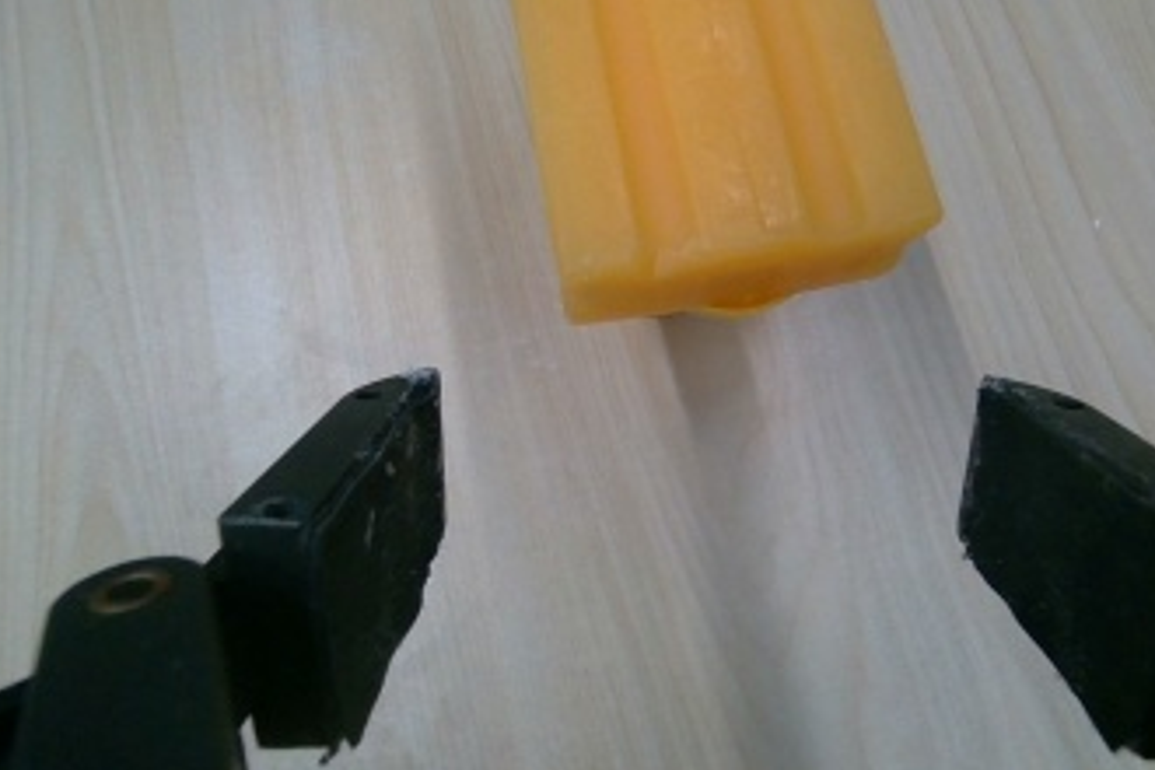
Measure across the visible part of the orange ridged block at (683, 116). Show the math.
True size ≈ 7.0 cm
Edges: (538, 139), (901, 84)
Size in the image = √((901 − 538)² + (139 − 84)²) = 367 px
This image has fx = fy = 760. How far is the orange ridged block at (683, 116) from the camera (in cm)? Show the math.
Distance = focal length × true size ÷ size in the image = 760 × 7.0 ÷ 367 = 14.5 cm
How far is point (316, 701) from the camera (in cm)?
6.9
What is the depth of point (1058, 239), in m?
0.232
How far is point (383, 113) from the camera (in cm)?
23.8
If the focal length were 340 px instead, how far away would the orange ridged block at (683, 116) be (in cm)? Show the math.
Distance = focal length × true size ÷ size in the image = 340 × 7.0 ÷ 367 = 6.5 cm
